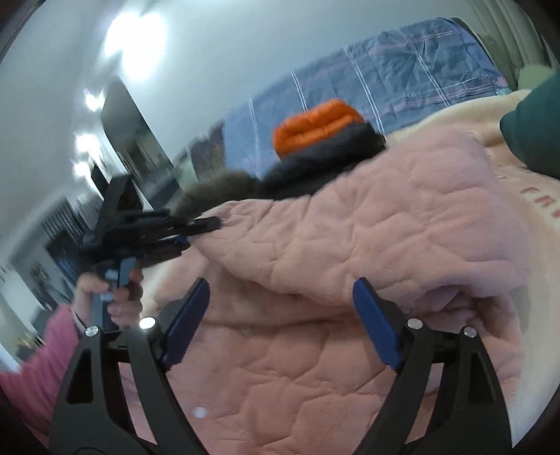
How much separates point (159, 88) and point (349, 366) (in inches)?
82.89

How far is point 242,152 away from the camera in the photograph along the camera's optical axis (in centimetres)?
115.5

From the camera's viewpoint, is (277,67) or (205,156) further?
(205,156)

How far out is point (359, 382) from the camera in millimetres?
100

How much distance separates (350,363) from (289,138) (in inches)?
19.32

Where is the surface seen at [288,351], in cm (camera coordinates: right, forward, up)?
(0.7, 15.4, -10.6)

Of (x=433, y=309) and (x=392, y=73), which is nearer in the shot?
(x=433, y=309)

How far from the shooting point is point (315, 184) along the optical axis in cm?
35.4

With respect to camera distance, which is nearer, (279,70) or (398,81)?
(398,81)

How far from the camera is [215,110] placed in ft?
4.36

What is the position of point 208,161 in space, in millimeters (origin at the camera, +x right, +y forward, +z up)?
(-486, 1380, 412)

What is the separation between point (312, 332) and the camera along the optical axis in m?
0.16

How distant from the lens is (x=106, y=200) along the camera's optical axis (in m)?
0.20

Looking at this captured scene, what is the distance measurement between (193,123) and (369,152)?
1559mm

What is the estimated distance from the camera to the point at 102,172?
2.59 m

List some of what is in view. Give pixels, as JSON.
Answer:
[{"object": "cream blanket", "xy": [465, 115]}, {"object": "quilted pink fleece jacket", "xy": [350, 227]}]

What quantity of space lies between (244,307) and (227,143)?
47.33 inches

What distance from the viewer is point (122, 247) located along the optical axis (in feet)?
0.62
